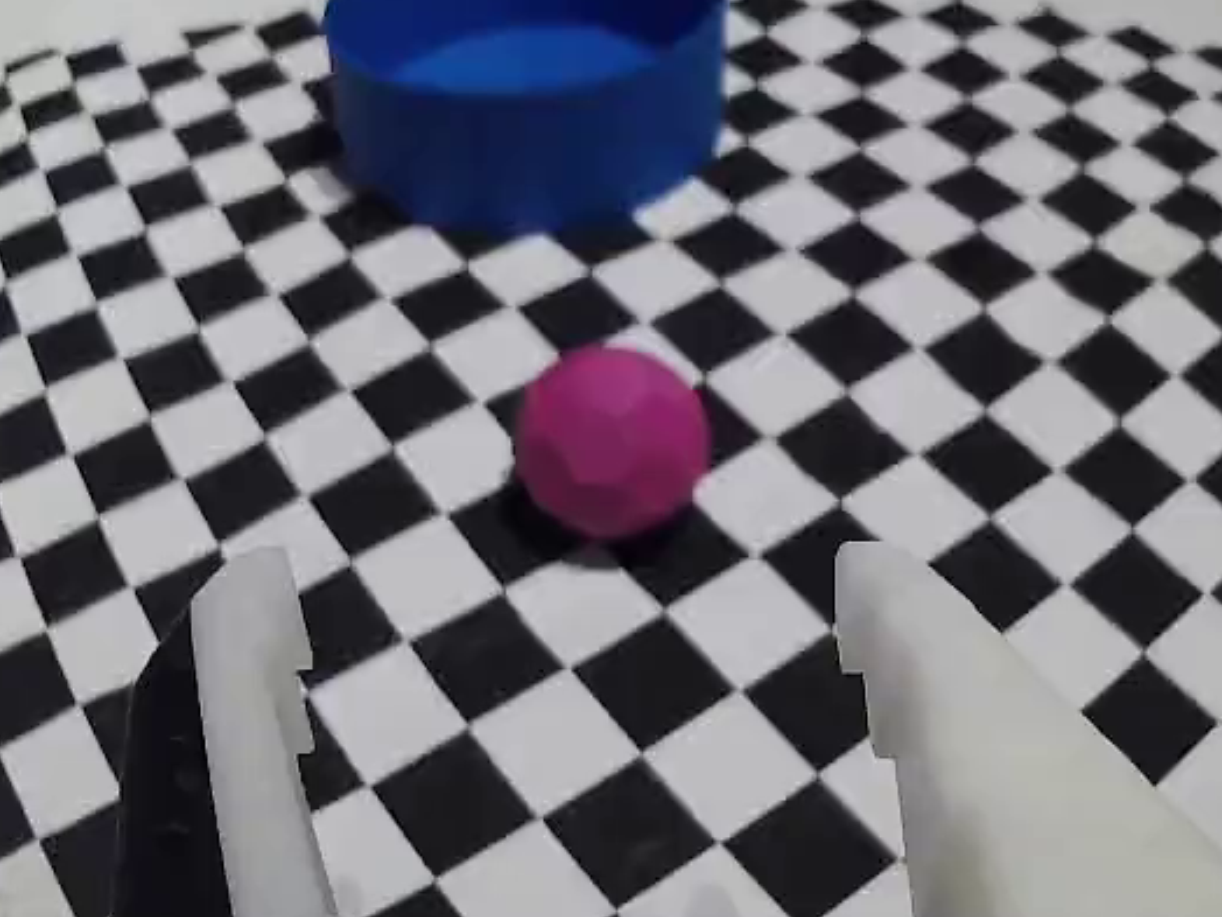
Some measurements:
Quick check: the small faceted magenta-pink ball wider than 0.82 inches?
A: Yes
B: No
A
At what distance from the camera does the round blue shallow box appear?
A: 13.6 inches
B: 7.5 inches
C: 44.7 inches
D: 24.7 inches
A
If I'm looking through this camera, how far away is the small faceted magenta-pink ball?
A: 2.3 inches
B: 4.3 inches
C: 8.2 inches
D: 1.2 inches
C
